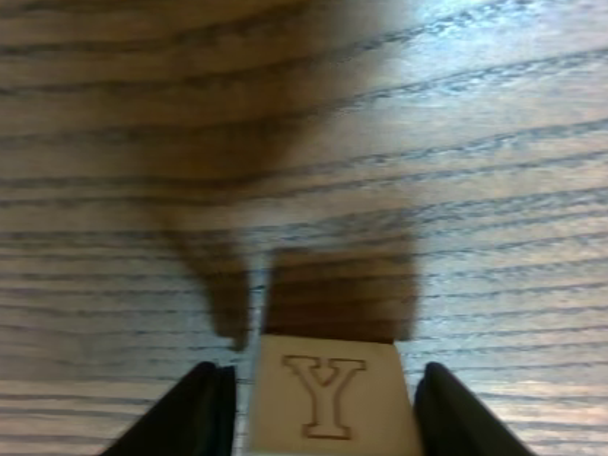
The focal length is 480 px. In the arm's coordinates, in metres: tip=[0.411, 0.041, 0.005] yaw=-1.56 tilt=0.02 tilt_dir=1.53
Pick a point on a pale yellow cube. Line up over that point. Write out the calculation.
Pale yellow cube: pixel (331, 417)
Spot straight below the gripper: (305, 363)
Offset right in the image ≈ 0.005 m
Offset up in the image ≈ 0.006 m (as if seen from straight overhead; perspective puts the point's pixel below the landing spot)
Image right, in the arm's axes = (cos(yaw), sin(yaw)) = (cos(-1.56), sin(-1.56)) = (0.011, -1.000)
Image up, in the arm's axes = (-sin(yaw), cos(yaw)) = (1.000, 0.011)
Move = offset right * image right + offset up * image up = 0.005 * (0.011, -1.000) + 0.006 * (1.000, 0.011) = (0.006, -0.005) m
Goal = tip + move = (0.411, 0.041) + (0.006, -0.005) = (0.417, 0.036) m
Distance to move = sqrt(0.006^2 + (-0.005)^2) = 0.008 m
Already lined up (within 0.02 m)? 0.008 < 0.02, so yes
